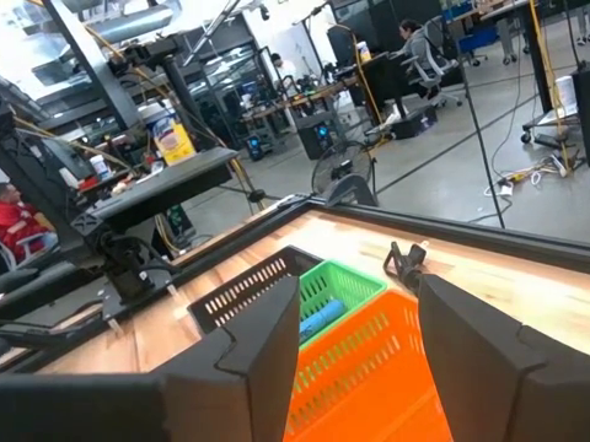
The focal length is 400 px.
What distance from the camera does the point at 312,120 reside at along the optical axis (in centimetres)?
534.8

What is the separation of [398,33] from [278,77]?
1.55m

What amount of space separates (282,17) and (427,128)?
7.292 feet

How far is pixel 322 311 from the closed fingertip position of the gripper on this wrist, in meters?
0.34

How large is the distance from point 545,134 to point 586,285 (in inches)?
114.00

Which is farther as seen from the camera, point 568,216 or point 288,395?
point 568,216

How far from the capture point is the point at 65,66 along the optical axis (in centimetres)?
450.8

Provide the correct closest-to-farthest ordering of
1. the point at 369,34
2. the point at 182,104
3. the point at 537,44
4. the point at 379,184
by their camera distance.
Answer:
the point at 182,104 < the point at 537,44 < the point at 379,184 < the point at 369,34

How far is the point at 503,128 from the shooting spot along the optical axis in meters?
3.48

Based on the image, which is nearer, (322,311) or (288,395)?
(288,395)

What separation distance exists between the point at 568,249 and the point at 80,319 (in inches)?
30.53

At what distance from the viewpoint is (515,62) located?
5586mm

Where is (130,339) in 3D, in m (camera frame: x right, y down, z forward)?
(-0.249, 0.182, 0.625)

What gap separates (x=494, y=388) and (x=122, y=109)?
1.14 metres

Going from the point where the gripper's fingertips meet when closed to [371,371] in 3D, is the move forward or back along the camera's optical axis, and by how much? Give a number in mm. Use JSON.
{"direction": "forward", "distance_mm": 220}

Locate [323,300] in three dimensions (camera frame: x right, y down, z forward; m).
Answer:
(0.033, 0.089, 0.445)

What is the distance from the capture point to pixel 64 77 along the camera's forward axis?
4.52 meters

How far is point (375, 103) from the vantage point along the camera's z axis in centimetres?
483.8

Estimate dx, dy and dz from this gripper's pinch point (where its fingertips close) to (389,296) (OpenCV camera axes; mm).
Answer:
(62, 45, 225)

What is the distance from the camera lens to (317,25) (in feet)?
15.87

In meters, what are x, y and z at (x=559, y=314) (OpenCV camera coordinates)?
(0.216, 0.077, 0.307)

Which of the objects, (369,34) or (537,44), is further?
(369,34)

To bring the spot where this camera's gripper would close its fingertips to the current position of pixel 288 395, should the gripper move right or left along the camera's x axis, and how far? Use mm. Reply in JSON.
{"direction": "left", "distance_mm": 20}

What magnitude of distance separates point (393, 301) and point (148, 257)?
0.61 metres

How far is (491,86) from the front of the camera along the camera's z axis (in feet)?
16.78

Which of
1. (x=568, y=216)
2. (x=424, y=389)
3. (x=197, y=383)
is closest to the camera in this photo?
(x=197, y=383)

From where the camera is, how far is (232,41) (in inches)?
196.16
